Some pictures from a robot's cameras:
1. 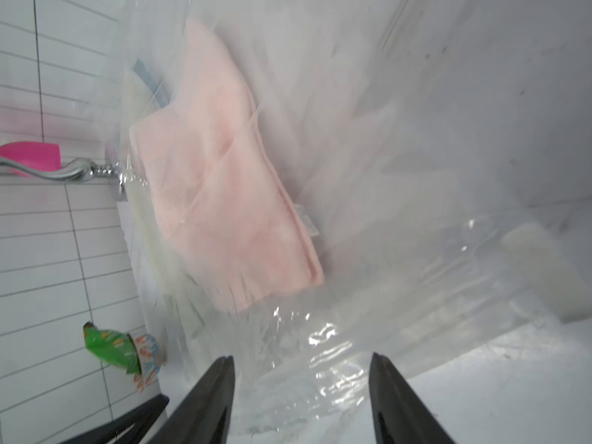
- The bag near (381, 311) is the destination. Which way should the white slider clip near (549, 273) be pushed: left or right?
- Left.
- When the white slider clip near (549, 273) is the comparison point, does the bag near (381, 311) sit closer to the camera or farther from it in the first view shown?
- Farther.
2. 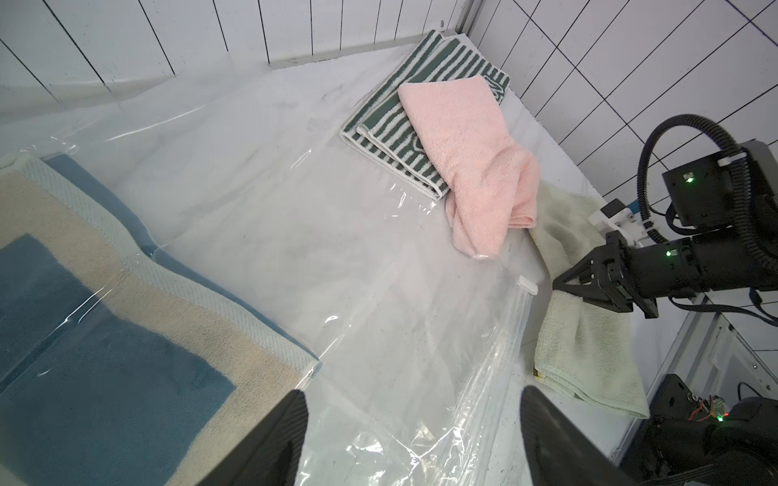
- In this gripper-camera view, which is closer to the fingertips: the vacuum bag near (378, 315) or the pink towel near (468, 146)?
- The vacuum bag.
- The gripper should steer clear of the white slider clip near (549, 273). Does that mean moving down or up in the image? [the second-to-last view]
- Down.
